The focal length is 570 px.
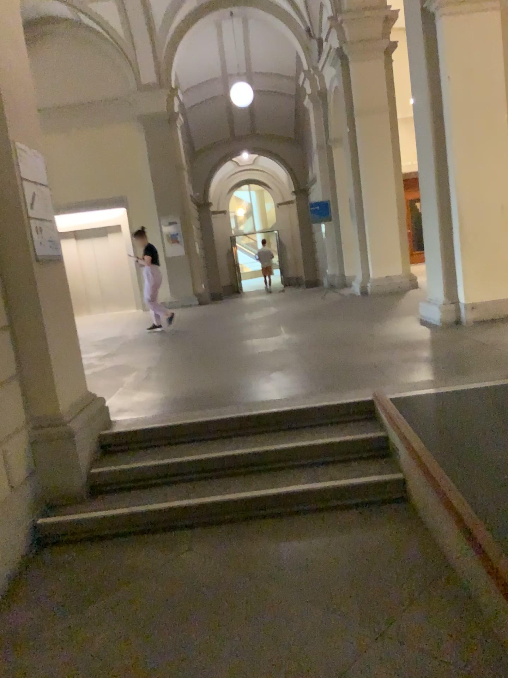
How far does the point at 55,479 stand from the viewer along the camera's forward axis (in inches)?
130

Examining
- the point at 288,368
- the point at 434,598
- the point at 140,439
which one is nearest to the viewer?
the point at 434,598

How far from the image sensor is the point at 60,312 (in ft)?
11.8

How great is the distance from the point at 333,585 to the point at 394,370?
2.16 metres

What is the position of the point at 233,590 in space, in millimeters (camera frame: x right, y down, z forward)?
(-96, 1100, 2459)

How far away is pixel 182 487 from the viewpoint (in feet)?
10.9

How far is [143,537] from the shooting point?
305 centimetres

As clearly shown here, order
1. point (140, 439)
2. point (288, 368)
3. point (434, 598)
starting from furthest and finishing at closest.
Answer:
point (288, 368)
point (140, 439)
point (434, 598)

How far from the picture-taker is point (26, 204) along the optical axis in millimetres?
3240

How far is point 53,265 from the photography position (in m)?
3.56

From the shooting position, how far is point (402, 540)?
8.77 ft

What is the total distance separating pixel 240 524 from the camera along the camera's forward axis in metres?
3.05

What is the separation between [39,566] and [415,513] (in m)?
1.93

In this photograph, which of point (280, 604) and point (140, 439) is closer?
point (280, 604)

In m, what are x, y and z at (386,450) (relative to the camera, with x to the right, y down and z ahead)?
(0.79, 0.68, 3.40)

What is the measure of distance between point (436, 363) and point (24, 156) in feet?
10.4

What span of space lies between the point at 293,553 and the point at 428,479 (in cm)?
73

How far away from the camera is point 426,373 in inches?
161

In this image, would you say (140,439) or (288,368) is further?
(288,368)

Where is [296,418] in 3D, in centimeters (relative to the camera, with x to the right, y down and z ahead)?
(27, 54, 373)

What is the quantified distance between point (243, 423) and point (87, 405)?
1.00 m

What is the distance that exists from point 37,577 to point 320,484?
59.4 inches
